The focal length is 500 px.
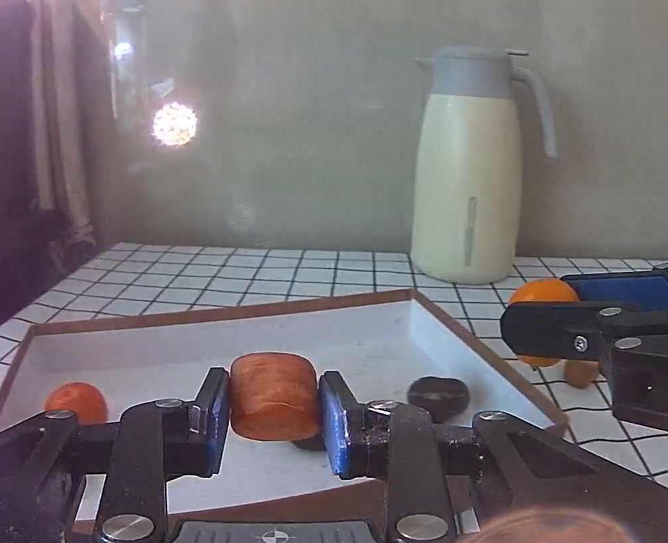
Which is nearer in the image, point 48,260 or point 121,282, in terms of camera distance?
point 121,282

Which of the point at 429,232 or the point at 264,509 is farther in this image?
the point at 429,232

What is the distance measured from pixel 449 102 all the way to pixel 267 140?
0.880ft

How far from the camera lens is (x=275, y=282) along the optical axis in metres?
0.577

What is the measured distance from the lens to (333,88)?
2.130 feet

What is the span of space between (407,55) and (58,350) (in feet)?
1.802

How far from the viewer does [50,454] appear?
0.073m

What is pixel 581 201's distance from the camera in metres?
0.671

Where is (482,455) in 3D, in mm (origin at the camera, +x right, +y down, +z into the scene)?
(29, 35, 88)

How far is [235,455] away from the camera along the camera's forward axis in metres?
0.297

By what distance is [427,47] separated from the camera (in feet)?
2.039

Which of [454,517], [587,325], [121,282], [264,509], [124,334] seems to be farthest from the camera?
[121,282]

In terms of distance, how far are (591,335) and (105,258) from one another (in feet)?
2.077

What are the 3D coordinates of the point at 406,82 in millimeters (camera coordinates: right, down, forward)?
(102, -252, 639)

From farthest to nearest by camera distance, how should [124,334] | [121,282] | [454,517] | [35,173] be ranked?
[35,173] > [121,282] > [124,334] > [454,517]

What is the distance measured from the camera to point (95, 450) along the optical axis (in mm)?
86

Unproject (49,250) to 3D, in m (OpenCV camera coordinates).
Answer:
(-0.420, -0.030, 0.660)

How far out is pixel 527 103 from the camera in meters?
0.618

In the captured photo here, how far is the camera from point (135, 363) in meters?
0.379

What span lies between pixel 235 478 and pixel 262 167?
496mm

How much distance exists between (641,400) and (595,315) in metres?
0.042

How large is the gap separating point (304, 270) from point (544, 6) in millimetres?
497
